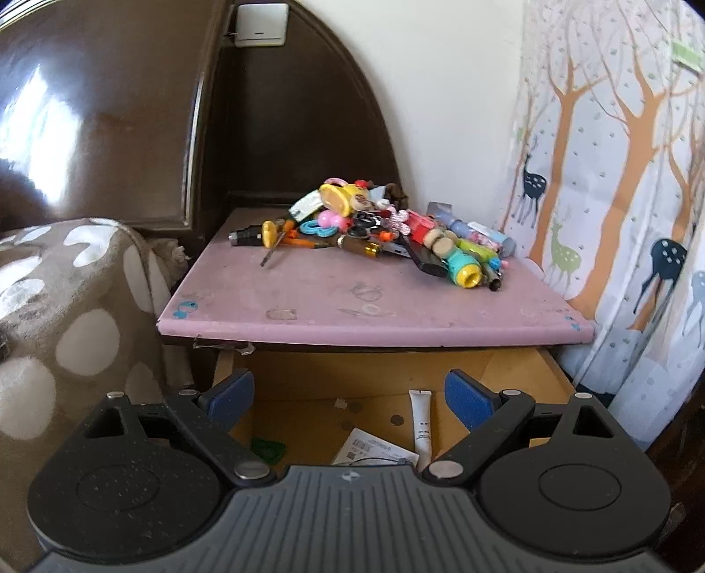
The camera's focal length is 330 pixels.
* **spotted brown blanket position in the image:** column 67, row 309
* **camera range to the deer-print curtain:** 291 mm
